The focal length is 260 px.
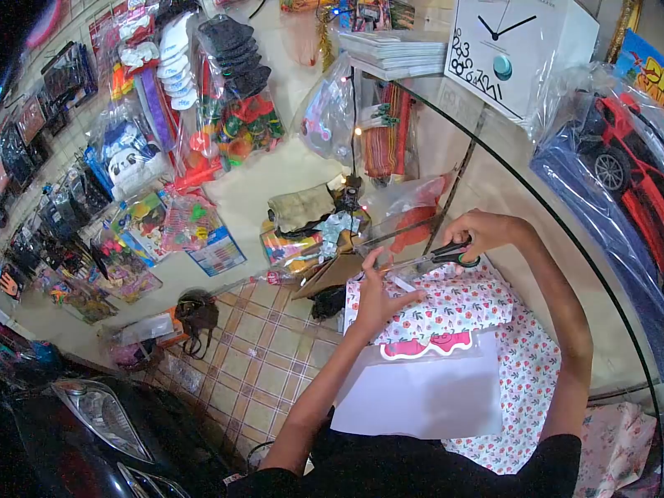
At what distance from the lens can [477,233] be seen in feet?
1.062

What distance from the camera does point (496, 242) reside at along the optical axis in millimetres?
300

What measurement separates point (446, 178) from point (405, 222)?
0.210 meters

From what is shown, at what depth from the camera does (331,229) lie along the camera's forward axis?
110.2 centimetres

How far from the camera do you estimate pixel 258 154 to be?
2.772 ft

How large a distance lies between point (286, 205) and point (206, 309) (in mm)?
907

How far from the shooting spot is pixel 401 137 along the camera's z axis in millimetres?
511

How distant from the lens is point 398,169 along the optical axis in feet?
1.750

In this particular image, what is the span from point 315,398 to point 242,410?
46.94 inches

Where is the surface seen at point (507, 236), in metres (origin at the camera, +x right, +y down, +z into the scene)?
(0.235, -0.017, 0.283)

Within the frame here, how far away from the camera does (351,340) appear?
38.9cm

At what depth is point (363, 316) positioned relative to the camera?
401 mm

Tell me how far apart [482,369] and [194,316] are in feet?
5.216

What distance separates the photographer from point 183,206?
0.888m

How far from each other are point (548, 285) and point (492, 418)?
0.311 meters

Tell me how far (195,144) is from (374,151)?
0.499 m

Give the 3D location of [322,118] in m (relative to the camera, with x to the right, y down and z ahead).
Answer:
(-0.034, -0.364, 0.649)

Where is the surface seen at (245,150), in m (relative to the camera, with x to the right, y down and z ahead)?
(-0.284, -0.315, 0.749)
